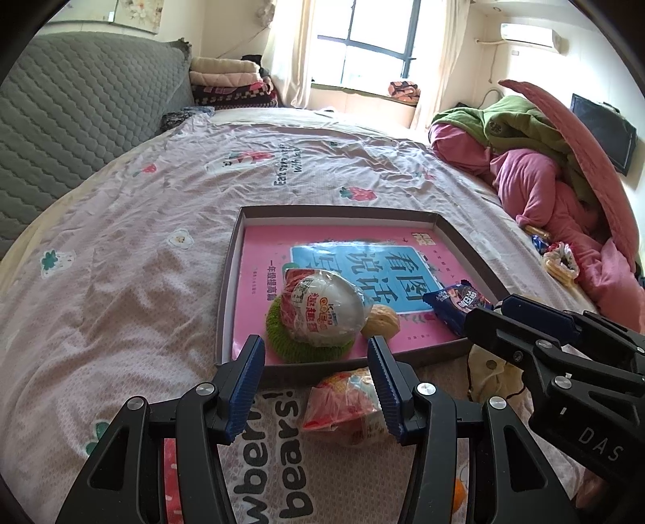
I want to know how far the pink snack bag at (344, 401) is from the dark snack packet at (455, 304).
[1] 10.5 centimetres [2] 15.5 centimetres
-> 2
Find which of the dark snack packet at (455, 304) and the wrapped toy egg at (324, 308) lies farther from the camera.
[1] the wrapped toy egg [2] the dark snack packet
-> 2
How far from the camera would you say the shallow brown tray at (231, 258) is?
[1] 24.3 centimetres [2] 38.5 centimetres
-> 1
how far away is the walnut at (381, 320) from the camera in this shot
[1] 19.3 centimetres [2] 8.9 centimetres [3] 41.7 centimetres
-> 1
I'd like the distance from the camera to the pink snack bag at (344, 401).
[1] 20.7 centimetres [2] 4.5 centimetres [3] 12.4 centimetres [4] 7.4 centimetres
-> 3
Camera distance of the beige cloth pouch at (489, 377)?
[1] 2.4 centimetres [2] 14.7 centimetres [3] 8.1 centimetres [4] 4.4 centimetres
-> 2
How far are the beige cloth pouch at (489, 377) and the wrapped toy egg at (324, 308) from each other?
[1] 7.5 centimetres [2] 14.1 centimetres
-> 2
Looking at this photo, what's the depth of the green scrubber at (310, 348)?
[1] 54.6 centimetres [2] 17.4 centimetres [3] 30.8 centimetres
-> 2
